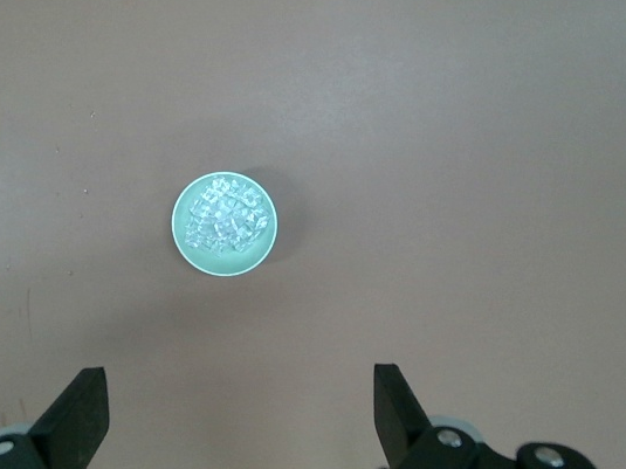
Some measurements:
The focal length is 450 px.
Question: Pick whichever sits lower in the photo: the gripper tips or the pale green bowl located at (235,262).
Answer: the gripper tips

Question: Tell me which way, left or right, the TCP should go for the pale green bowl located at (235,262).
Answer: left

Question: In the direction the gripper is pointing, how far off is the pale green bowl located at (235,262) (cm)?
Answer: around 43.5 centimeters

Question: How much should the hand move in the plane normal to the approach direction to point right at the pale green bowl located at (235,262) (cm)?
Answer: left: 3.1 centimeters; down: 6.2 centimeters

